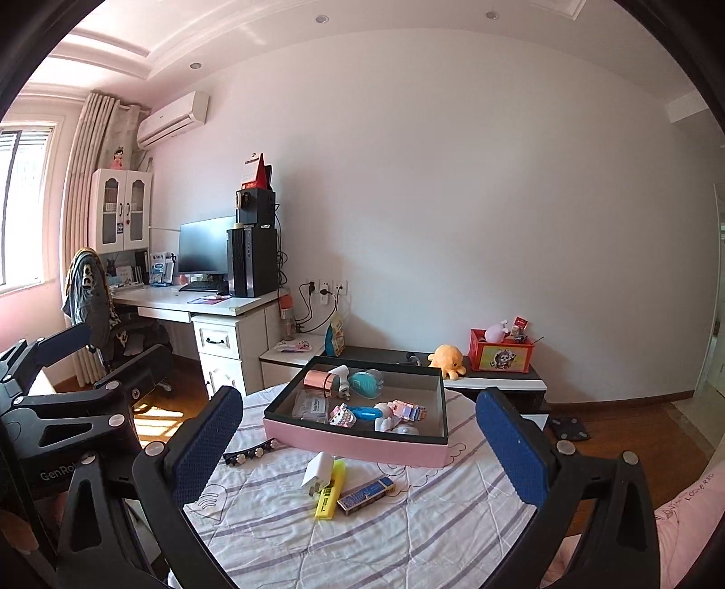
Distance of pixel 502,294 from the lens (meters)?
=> 1.428 m.
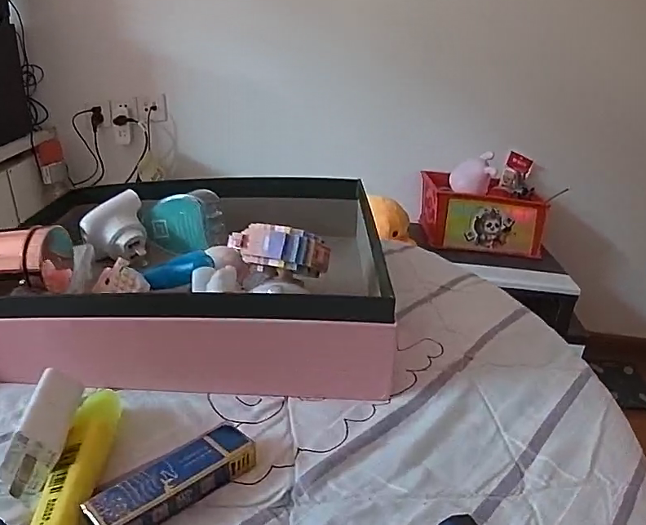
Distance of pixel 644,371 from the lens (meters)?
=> 1.569 m.
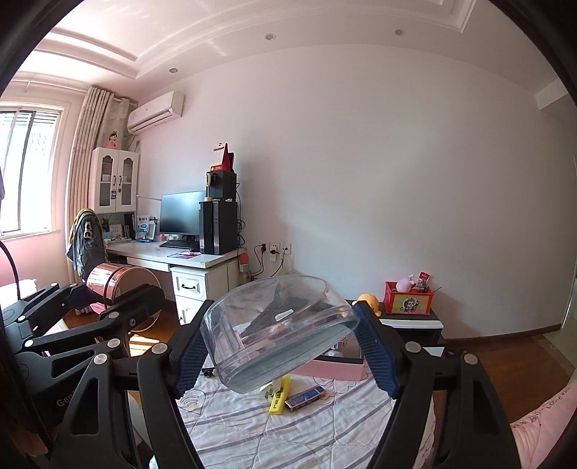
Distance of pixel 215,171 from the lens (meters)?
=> 1.471 m.
